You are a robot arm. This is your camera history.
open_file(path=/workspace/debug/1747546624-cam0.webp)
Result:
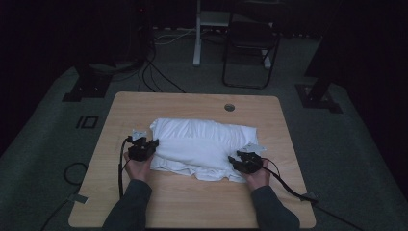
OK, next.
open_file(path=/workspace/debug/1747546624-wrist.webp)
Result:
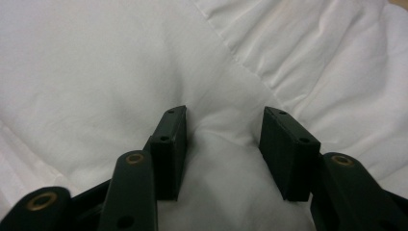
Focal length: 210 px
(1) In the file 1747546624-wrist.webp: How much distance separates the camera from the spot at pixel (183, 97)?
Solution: 13.1 centimetres
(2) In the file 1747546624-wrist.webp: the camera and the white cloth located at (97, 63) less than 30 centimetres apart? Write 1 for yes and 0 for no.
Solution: 1
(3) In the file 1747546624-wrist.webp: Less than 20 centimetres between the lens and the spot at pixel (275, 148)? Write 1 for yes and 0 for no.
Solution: 1
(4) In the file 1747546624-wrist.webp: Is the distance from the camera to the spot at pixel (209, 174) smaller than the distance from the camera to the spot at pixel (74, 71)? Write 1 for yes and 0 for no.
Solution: 1
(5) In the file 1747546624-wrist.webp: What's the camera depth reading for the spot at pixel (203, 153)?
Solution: 11.1 centimetres
